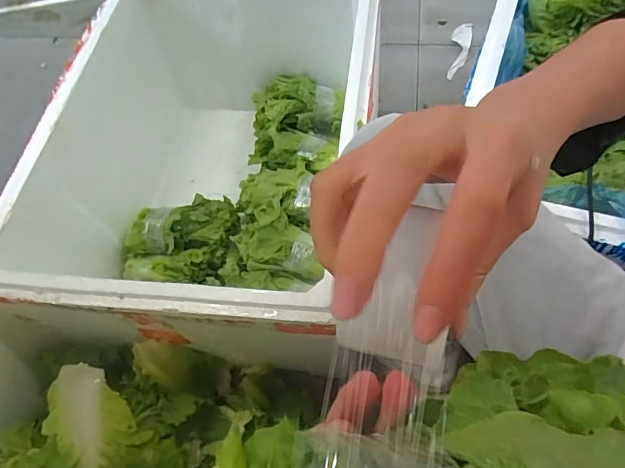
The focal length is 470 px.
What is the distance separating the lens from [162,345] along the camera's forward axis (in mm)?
627

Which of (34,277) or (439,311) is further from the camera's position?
(34,277)

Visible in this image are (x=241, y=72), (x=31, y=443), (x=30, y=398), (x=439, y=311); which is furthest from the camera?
(x=241, y=72)

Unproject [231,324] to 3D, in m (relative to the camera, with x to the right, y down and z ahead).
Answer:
(-0.089, 0.102, 0.526)

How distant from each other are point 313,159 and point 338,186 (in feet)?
2.26

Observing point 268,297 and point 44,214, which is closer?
point 268,297

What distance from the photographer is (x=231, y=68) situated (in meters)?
0.95

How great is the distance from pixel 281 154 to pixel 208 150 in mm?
189

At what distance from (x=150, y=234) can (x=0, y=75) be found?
2.470ft

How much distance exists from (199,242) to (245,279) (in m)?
0.10

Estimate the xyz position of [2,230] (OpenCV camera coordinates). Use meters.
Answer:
(-0.368, -0.004, 0.585)

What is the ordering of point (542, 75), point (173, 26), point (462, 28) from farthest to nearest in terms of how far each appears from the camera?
point (462, 28)
point (173, 26)
point (542, 75)

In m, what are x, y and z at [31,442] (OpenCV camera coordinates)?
(-0.345, 0.258, 0.596)

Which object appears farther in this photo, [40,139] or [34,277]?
[40,139]

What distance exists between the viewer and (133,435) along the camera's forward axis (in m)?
0.59

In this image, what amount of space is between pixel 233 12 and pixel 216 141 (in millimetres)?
244

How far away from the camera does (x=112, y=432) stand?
0.58m

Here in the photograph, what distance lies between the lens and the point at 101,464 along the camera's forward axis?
54.6cm

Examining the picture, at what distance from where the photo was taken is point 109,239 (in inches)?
29.84

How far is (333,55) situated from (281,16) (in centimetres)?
12.2

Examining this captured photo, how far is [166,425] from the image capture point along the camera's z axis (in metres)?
0.64

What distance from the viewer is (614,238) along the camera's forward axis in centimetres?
49.1

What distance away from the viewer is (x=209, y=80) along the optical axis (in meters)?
0.96
